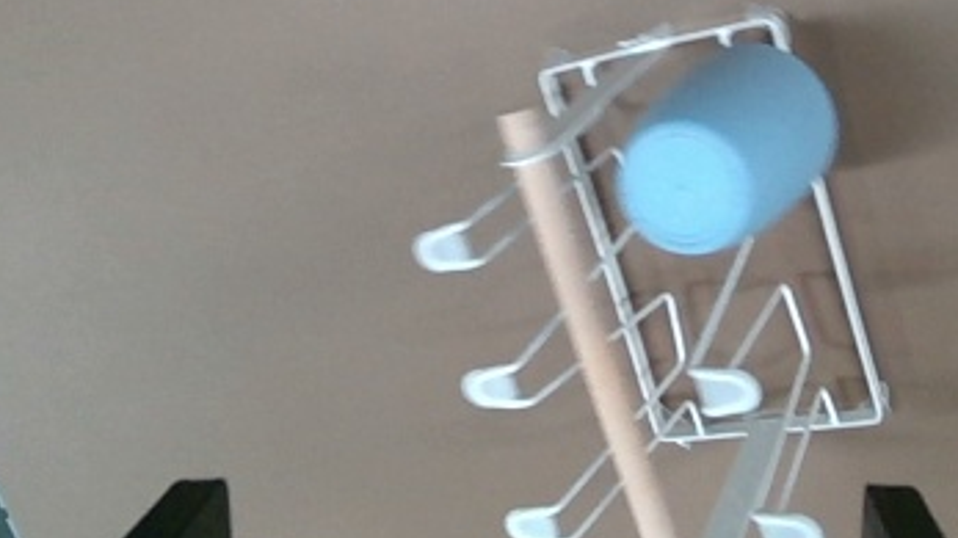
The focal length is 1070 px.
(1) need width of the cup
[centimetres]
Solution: 6.6 cm
